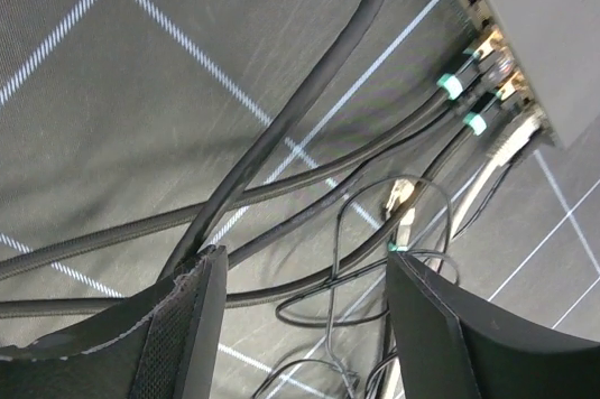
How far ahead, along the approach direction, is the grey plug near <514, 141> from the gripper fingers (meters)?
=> Around 0.107 meters.
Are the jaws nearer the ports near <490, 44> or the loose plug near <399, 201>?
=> The loose plug.
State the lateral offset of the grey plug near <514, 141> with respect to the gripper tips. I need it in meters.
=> Right by 0.118 meters.
